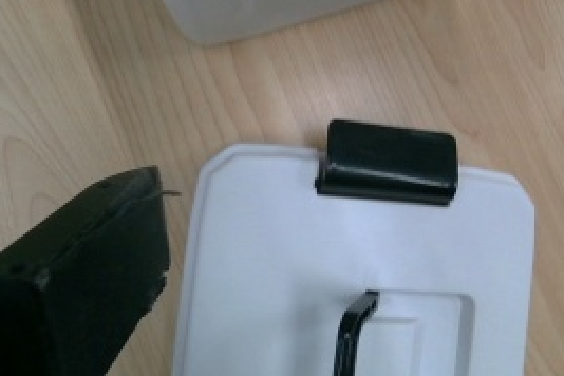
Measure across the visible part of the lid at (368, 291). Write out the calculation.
True span: about 17.9 cm
Edges: (184, 274), (529, 306)
Span in pixels = sqrt((529 - 184)^2 + (306 - 274)^2) = 346 px
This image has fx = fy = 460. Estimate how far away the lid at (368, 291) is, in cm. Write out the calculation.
Distance = focal length * true span / span in pixels = 460 * 17.9 / 346 = 23.8 cm
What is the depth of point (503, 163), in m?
0.271
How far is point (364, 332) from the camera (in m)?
0.226
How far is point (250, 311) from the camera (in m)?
0.213
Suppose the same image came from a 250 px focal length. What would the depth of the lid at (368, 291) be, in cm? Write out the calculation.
Distance = focal length * true span / span in pixels = 250 * 17.9 / 346 = 12.9 cm
